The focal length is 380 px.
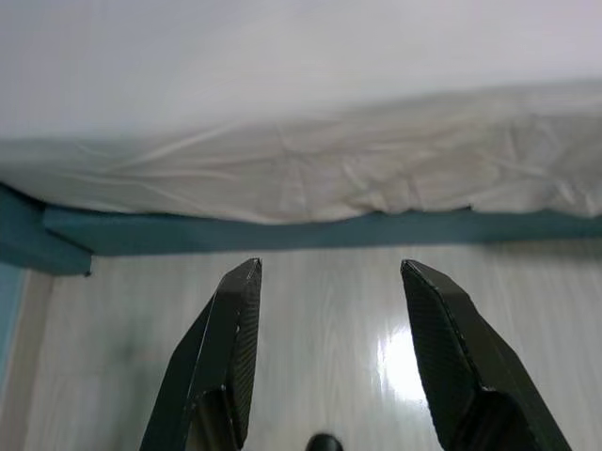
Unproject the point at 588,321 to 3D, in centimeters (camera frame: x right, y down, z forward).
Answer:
(54.4, 19.5, 72.7)

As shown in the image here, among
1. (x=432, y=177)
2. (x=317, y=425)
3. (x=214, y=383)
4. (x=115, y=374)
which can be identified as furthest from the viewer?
(x=115, y=374)

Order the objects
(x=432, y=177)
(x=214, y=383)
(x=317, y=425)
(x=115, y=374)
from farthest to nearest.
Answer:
(x=115, y=374) → (x=317, y=425) → (x=432, y=177) → (x=214, y=383)

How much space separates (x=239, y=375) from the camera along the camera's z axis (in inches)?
2.97

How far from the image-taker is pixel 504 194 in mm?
525

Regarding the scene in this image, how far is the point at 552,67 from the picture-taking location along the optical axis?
0.377m

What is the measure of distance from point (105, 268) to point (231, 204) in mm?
451

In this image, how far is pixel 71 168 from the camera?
0.468 m

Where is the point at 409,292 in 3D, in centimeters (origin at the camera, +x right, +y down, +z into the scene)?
(3.0, 2.1, 10.8)

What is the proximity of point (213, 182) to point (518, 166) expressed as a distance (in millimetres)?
385

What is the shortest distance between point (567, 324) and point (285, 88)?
0.705 meters

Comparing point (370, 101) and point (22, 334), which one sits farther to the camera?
point (22, 334)

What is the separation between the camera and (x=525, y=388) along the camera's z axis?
0.065 m

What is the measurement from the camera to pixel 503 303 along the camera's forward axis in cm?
73.9

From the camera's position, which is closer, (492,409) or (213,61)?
(492,409)

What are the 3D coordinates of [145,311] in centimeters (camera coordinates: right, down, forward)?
(-33.9, 19.2, 79.1)

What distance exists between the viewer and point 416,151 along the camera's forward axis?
43.8cm

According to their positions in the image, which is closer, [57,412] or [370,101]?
[370,101]

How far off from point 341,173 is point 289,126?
0.315 feet

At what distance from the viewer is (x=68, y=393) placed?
29.95 inches

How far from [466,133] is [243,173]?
0.263 meters

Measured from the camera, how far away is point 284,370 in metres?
0.711

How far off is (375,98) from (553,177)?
28.0 cm
